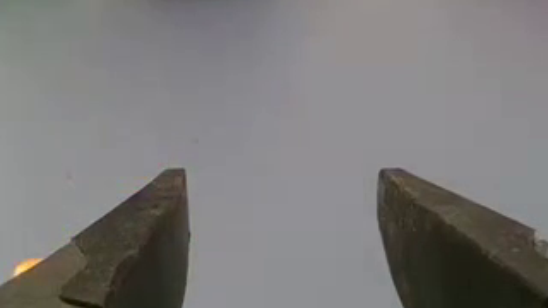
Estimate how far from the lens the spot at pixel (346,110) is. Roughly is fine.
about 13 inches
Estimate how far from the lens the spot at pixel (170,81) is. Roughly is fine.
about 14 inches
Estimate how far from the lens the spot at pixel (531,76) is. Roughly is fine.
about 13 inches
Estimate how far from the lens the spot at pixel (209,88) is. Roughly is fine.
about 13 inches
